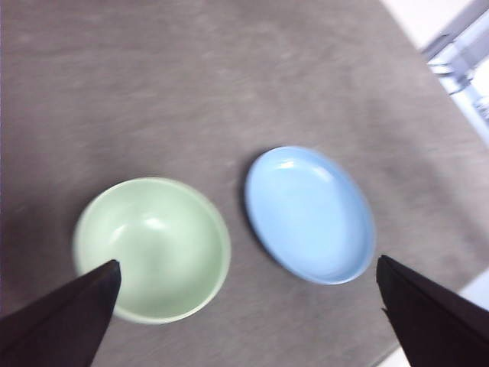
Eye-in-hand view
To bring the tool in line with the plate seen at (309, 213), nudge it right.
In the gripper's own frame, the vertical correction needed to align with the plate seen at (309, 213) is 13.9 cm down.
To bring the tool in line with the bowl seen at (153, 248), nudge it left.
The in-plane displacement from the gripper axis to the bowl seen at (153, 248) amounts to 10.3 cm left and 12.0 cm down.
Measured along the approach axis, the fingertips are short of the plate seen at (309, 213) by 33.7 cm.
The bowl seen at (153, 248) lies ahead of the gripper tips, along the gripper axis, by 21.3 cm.
